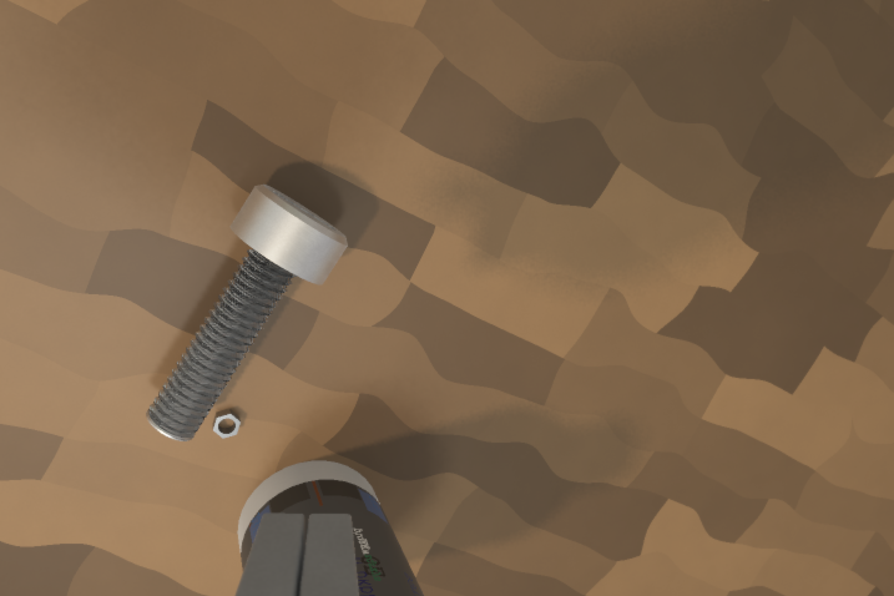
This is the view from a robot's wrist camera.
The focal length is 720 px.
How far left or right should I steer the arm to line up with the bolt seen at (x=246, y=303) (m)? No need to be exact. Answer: left: 0.03 m
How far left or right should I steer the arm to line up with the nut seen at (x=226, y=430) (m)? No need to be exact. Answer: left: 0.04 m
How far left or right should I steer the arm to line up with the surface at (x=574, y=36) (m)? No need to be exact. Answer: right: 0.09 m
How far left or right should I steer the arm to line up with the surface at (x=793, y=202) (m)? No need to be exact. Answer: right: 0.21 m
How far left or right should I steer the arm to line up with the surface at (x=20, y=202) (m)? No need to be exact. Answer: left: 0.11 m
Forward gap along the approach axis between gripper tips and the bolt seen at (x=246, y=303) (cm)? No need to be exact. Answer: 12 cm
